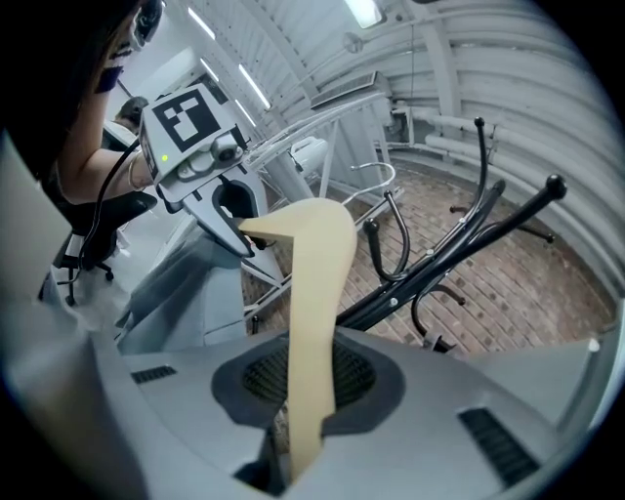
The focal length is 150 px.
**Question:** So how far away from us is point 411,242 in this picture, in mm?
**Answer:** roughly 738 millimeters

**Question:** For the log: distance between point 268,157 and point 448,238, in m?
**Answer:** roughly 0.55 meters

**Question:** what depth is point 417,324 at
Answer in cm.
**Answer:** roughly 18 centimeters

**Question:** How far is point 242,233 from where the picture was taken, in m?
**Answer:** roughly 0.16 meters

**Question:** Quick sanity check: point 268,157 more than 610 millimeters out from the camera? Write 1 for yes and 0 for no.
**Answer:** 0

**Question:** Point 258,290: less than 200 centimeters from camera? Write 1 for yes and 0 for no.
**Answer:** 1

